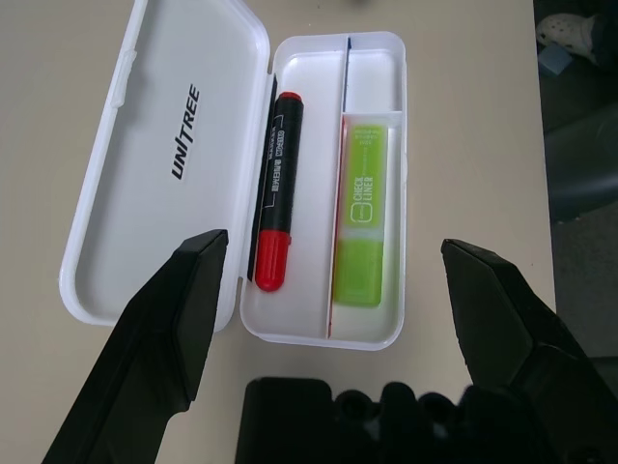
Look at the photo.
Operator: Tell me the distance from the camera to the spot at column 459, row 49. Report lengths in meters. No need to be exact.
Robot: 0.25 metres
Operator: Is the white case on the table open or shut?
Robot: Open
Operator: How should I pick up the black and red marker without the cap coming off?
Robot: Grip it by the black barrel.
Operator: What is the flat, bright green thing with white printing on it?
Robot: It is a highlighter pen.
